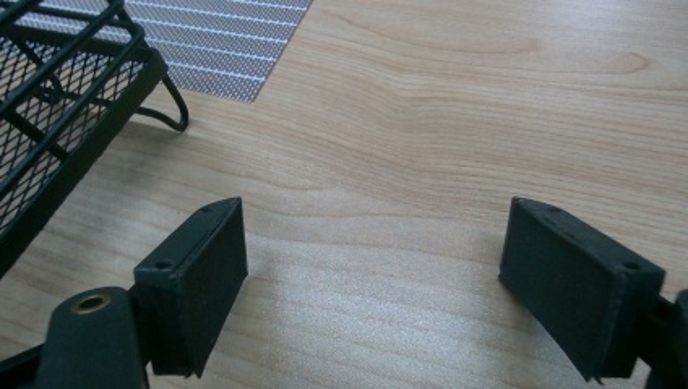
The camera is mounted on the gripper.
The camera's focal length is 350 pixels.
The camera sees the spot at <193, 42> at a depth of 6.5 inches.
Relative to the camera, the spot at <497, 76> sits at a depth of 5.6 inches.
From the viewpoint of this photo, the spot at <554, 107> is 5.3 inches away.
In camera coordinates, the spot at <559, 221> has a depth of 2.9 inches.
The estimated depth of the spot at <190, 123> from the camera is 5.5 inches.
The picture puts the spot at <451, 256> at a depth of 4.2 inches.
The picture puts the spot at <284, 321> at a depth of 3.9 inches.
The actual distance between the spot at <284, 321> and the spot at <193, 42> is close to 5.3 inches.
